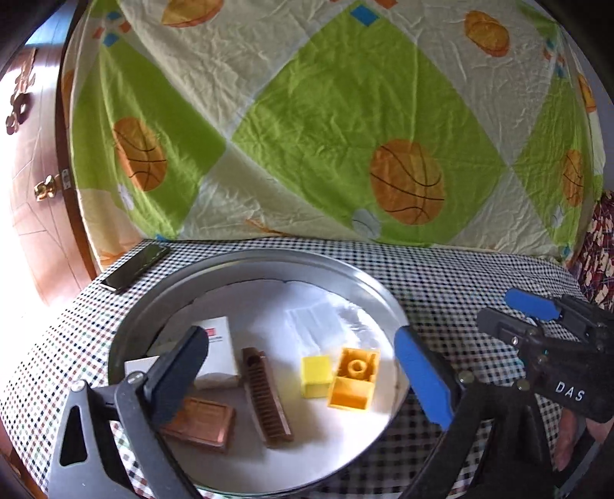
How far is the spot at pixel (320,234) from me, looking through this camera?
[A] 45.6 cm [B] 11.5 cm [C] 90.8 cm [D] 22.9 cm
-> [A]
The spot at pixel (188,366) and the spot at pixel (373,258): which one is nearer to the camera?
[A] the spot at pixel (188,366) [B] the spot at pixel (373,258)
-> [A]
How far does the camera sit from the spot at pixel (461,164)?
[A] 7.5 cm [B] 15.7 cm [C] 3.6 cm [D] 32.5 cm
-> [D]
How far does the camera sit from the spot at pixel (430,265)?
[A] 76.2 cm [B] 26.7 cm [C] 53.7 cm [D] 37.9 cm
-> [D]
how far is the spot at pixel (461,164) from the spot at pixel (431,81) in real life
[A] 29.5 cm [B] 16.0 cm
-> [B]
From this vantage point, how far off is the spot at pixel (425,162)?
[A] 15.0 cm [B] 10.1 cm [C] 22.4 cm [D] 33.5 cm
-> [D]
